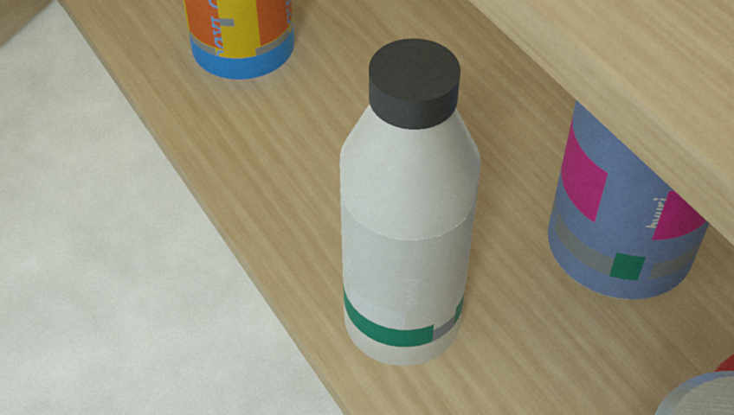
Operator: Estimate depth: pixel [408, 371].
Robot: 43.2cm
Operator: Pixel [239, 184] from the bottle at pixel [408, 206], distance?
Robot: 16.2cm
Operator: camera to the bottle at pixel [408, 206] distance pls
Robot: 35.4cm
